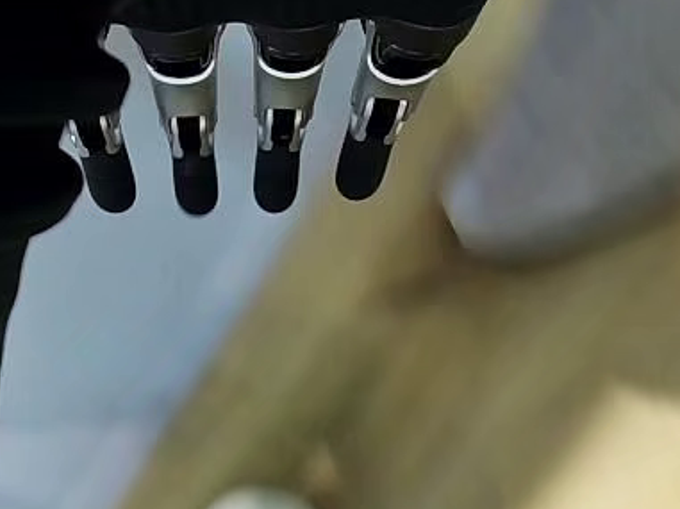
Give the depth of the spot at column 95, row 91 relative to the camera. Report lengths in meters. 0.054 m.
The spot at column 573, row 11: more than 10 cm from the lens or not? Yes.
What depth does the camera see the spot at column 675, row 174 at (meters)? 0.194 m.
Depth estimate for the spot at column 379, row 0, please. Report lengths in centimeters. 7.8 cm.
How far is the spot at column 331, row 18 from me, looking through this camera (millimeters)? 81 mm.
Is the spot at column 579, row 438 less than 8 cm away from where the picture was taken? No.
